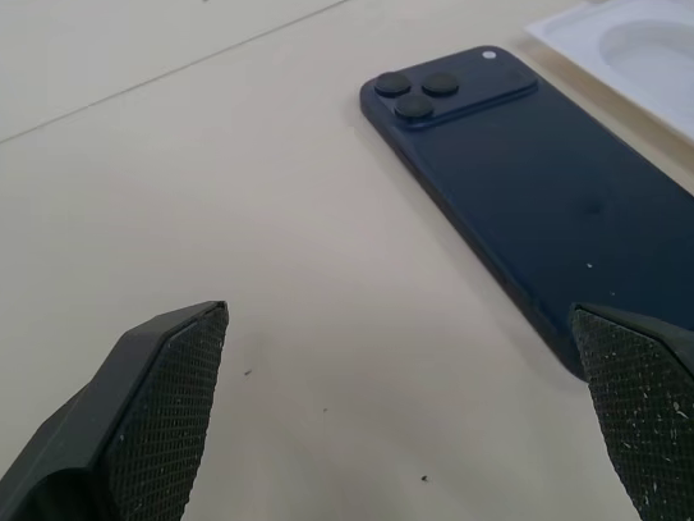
(1) I want to know how far pixel (551, 359) is from the camera. [meters]
Solution: 0.136 m
(2) Could you estimate how much farther pixel (432, 222) is from the camera than pixel (160, 446)? [meters]
Solution: 0.108 m
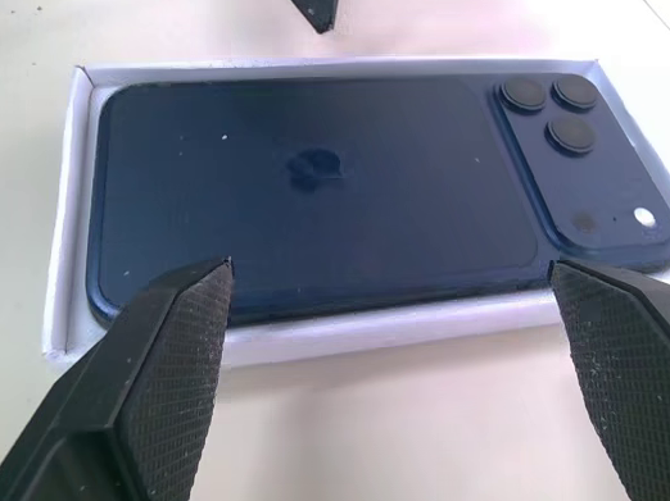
(3) I want to know how far pixel (487, 308) is from the camera. [meters]
Solution: 0.131 m
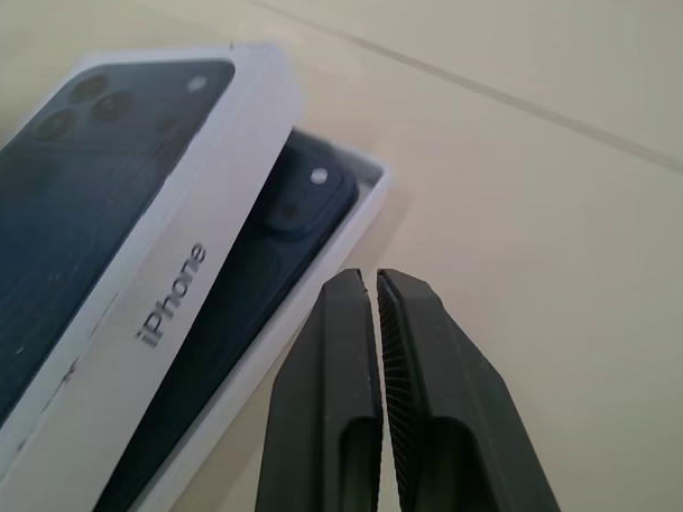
(4) I want to know how far the white box at pixel (362, 204) is from the camera. [meters]
Solution: 0.171 m
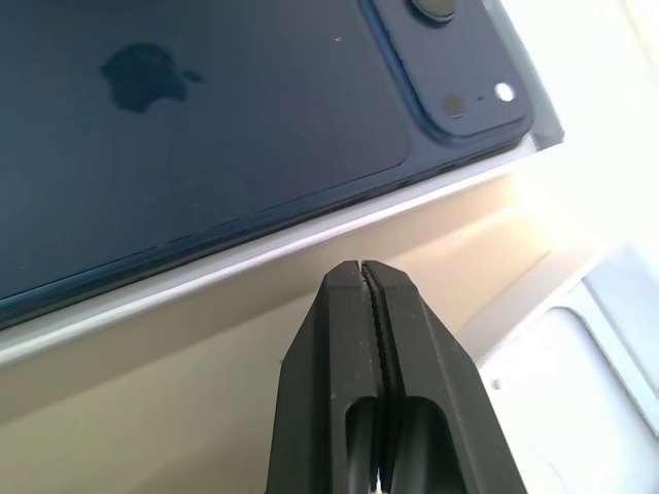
(5) I want to know how far pixel (488, 268) is from the camera. [meters]
Solution: 0.139 m
